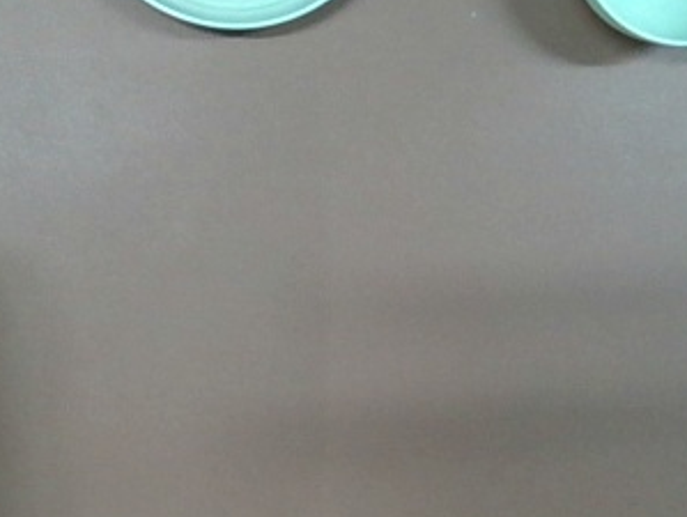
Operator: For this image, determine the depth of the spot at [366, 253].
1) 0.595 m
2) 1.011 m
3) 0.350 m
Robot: 1
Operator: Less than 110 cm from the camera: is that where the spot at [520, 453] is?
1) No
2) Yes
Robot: 2
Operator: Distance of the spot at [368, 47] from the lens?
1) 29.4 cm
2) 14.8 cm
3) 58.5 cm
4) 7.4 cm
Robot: 3
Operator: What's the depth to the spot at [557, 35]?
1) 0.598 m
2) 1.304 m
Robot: 1
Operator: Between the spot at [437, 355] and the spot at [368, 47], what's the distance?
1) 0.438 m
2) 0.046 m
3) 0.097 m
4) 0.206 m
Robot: 4
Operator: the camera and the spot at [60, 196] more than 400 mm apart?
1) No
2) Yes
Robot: 2
